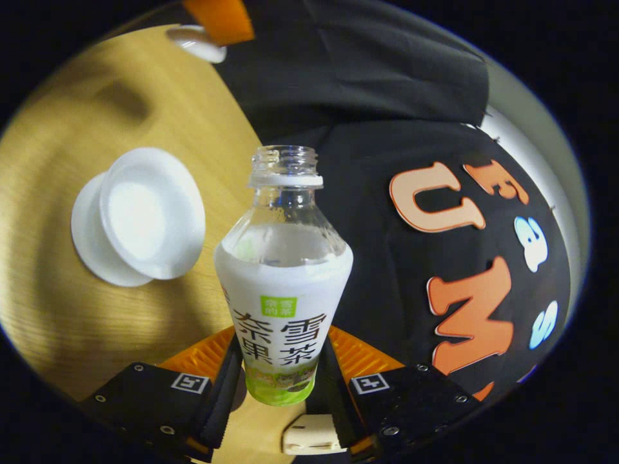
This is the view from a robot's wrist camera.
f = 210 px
Of the spot at pixel (440,334) and the spot at pixel (304,225), the shallower in depth is the spot at pixel (304,225).
The picture puts the spot at pixel (270,138) at a depth of 66 centimetres.
In this image, the depth of the spot at pixel (329,268) is roughly 7 centimetres.
From the lens, the spot at pixel (367,241) is about 52 centimetres away.
Between the spot at pixel (251,94) and the spot at pixel (304,232), the lens is nearest to the spot at pixel (304,232).
The real-world distance between the spot at pixel (270,138) and the spot at pixel (304,225) is approximately 71 centimetres.
